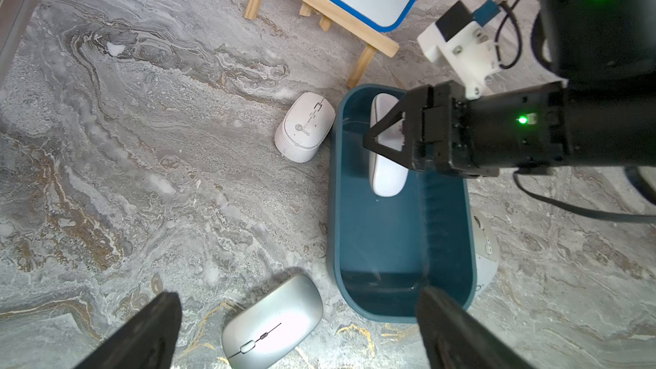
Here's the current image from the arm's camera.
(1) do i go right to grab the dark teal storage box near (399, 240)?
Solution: Yes.
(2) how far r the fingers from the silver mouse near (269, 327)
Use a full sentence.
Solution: Distance from the claw tips to the silver mouse near (269, 327) is estimated at 8.0 inches.
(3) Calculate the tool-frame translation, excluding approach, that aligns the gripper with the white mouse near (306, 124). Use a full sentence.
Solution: To line the gripper up with the white mouse near (306, 124) in its own frame, it should move 0.3 inches right and 0.9 inches down.
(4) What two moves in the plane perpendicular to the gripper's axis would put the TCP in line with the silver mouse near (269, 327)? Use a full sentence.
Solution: The alignment correction needed for the silver mouse near (269, 327) in the gripper's frame is 1.3 inches left and 7.0 inches down.
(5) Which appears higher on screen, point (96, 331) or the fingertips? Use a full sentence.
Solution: In the photo, the fingertips appear higher than point (96, 331).
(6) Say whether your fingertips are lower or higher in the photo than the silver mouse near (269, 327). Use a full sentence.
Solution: The fingertips are higher in the photo.
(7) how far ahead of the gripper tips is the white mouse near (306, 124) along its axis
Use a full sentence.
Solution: The forward offset of the white mouse near (306, 124) from the gripper's fingertips along the approach axis is 9.1 inches.
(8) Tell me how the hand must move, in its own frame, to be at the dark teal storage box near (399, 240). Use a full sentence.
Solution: In the gripper frame, the offset from the fingertips to the dark teal storage box near (399, 240) is 5.0 inches right, 6.0 inches down and 7.1 inches forward.
